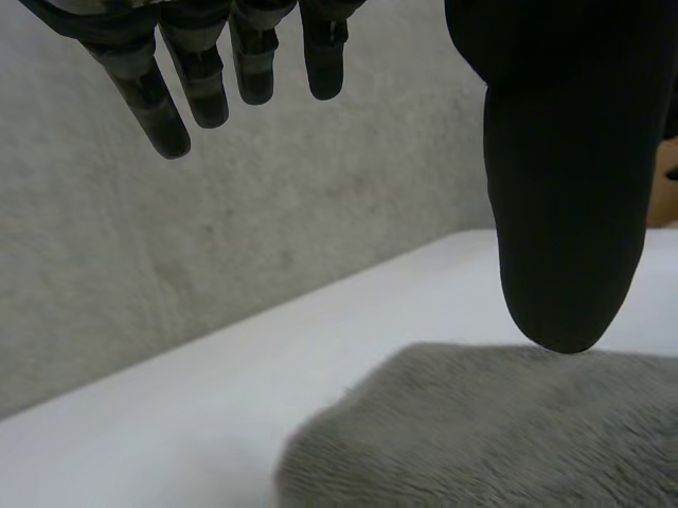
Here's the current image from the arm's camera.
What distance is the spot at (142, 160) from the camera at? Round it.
56 cm
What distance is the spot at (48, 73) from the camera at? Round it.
50 cm
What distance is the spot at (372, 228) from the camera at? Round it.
80 cm
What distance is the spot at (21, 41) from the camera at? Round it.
48 cm
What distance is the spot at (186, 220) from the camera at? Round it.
60 cm
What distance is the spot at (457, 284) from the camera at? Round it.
60 cm
